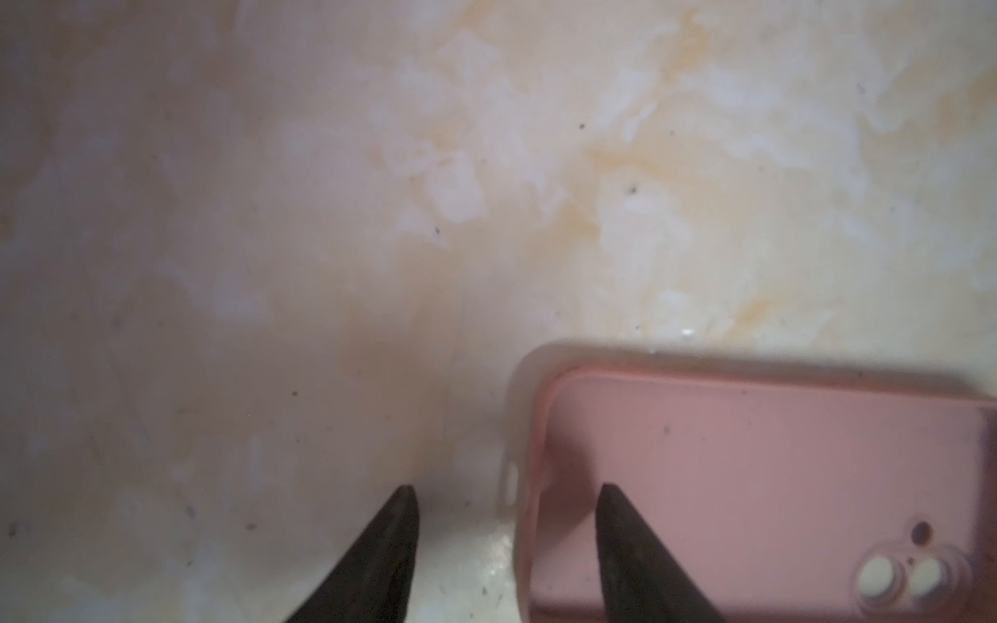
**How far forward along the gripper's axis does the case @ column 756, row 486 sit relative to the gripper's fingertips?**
10 mm.

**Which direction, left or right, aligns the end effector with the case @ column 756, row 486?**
Right.

